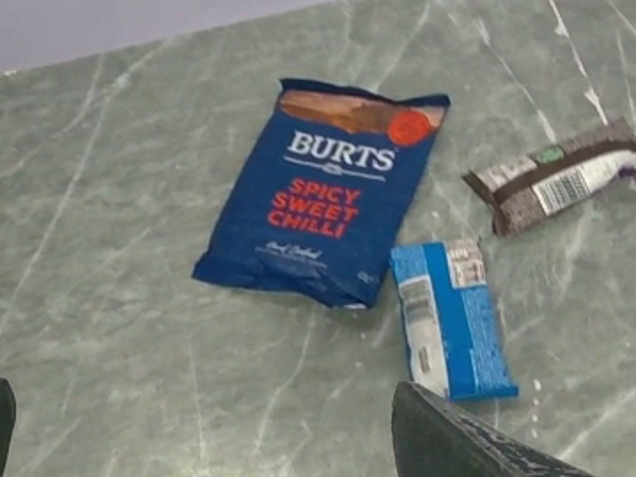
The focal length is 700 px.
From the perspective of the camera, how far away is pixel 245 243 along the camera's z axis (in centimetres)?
49.4

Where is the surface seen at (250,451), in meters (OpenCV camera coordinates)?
(-0.042, 0.134, 0.426)

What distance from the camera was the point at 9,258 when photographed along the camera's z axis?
1.731 feet

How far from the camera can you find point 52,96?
0.624 m

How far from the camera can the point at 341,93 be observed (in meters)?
0.565

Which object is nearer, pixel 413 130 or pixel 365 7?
pixel 413 130

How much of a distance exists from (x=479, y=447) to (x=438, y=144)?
1.489 ft

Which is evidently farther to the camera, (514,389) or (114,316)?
(114,316)

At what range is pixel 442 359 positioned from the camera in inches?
16.97

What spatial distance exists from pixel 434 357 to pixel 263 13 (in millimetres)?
372

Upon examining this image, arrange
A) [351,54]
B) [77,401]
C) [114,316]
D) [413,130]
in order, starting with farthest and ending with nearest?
[351,54], [413,130], [114,316], [77,401]

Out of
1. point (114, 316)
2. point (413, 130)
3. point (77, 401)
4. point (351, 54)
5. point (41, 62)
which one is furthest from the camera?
point (41, 62)

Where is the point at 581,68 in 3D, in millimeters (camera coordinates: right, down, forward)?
(199, -128, 573)

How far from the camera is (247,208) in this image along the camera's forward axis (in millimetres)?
513

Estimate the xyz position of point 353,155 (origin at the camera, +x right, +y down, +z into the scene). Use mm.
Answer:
(25, -61, 533)

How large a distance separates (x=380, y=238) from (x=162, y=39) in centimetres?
30.7

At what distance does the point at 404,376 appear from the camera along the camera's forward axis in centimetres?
44.6

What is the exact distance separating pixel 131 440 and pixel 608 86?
433 millimetres

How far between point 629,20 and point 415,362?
1.126 feet

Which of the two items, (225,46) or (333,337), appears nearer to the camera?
(333,337)

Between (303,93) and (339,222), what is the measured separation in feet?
0.439

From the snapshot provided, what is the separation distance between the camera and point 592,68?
572 millimetres

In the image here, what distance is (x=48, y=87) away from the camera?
0.630m
